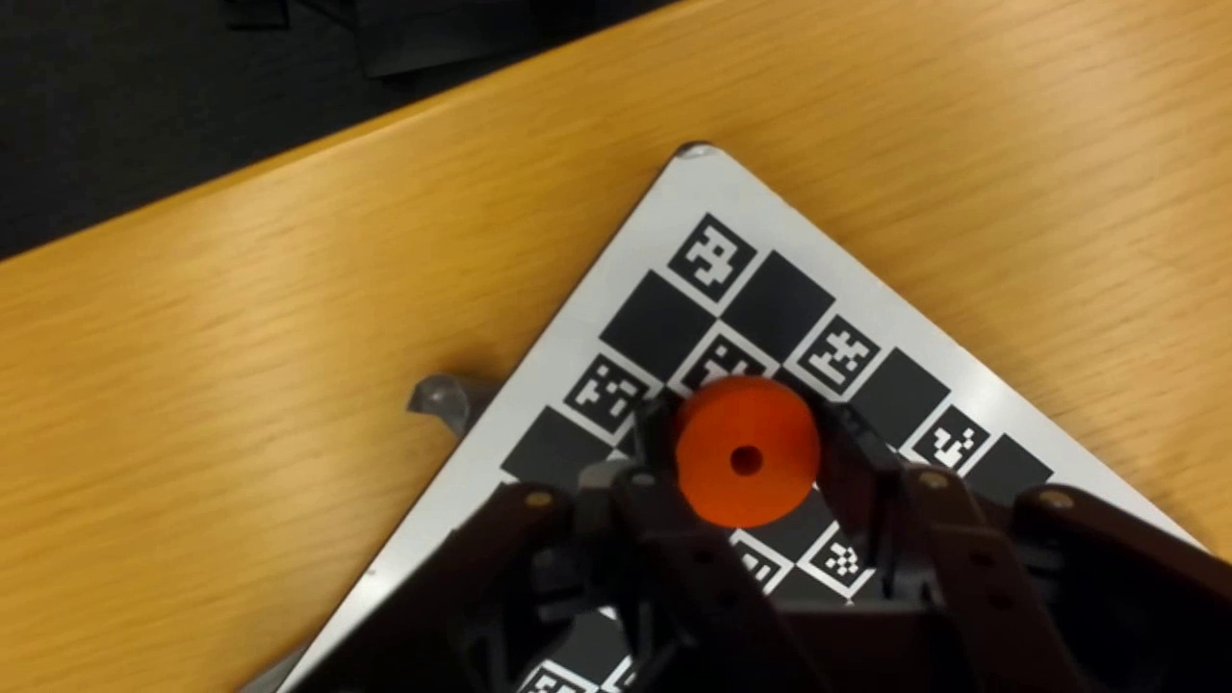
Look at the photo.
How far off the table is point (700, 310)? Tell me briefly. It's 19 millimetres up.
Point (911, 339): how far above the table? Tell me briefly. Its height is 15 millimetres.
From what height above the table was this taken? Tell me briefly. It's 176 millimetres up.
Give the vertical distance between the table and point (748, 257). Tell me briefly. It's 19 millimetres up.
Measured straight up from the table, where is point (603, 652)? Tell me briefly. It's 16 millimetres up.
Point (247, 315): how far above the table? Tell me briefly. Its height is 0 millimetres.
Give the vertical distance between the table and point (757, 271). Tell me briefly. It's 18 millimetres up.
